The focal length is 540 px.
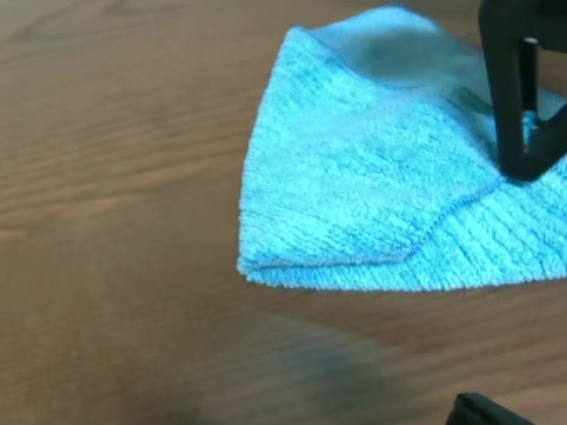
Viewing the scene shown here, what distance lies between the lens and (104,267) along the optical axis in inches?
10.85

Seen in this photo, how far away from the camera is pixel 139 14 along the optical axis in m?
0.467

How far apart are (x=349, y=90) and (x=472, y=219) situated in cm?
10.8

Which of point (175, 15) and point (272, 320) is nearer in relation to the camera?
point (272, 320)

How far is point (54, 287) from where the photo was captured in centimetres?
26.8

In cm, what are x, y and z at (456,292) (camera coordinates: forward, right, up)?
(25.9, 7.6, -3.6)

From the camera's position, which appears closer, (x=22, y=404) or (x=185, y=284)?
(x=22, y=404)

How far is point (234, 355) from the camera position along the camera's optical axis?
0.239 m

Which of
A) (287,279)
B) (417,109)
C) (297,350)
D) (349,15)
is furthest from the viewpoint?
(349,15)

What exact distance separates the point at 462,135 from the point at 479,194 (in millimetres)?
36

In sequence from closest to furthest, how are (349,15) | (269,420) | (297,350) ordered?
(269,420) → (297,350) → (349,15)

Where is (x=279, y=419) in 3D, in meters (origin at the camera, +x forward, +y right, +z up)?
(0.219, -0.002, -0.084)

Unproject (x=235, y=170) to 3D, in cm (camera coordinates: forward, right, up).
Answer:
(32.2, -2.9, 2.5)

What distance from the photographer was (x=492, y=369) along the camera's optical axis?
0.233 meters

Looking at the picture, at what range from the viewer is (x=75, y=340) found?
246 mm

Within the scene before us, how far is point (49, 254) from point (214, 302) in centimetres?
10.1

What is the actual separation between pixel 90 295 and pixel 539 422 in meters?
0.200

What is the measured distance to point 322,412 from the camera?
22.1 cm

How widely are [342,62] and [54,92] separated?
215mm

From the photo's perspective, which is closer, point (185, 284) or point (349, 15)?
point (185, 284)

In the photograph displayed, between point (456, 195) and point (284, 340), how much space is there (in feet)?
0.338

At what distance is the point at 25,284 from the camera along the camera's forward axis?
0.884 feet

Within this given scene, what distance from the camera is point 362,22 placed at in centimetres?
38.3
